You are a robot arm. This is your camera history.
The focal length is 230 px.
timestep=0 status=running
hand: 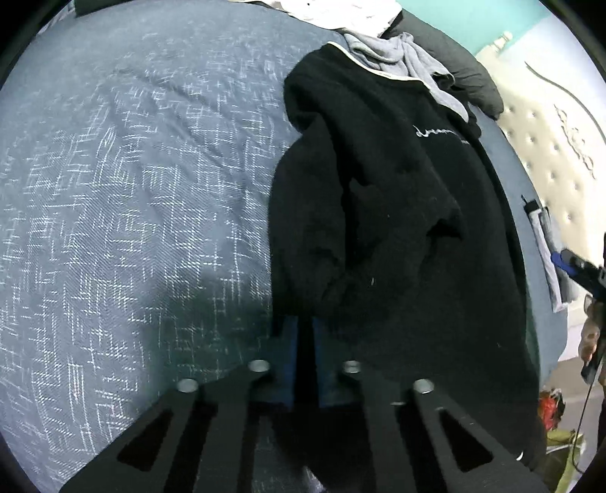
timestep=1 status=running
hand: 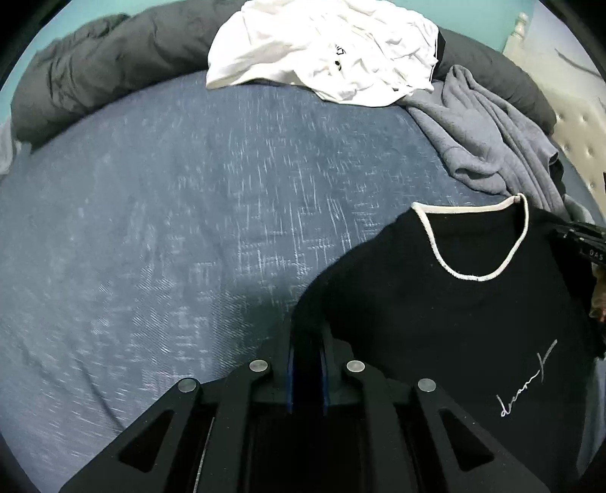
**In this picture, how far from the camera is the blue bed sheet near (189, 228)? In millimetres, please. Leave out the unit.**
154

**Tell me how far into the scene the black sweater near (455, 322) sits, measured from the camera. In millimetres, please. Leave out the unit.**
124

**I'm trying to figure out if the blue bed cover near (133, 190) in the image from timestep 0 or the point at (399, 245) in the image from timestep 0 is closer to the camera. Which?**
blue bed cover near (133, 190) in the image from timestep 0

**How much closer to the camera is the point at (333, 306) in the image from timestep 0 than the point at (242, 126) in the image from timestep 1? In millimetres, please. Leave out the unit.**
84

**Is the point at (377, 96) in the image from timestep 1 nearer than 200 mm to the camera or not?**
no

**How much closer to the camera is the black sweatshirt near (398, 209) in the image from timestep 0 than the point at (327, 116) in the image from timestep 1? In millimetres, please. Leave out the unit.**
94

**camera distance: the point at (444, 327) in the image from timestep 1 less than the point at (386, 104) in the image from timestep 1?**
yes

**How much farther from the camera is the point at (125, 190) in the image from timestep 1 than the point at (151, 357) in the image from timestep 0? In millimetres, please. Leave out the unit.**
78

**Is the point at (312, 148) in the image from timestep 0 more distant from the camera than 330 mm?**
no

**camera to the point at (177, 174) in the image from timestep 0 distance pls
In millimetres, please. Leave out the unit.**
119

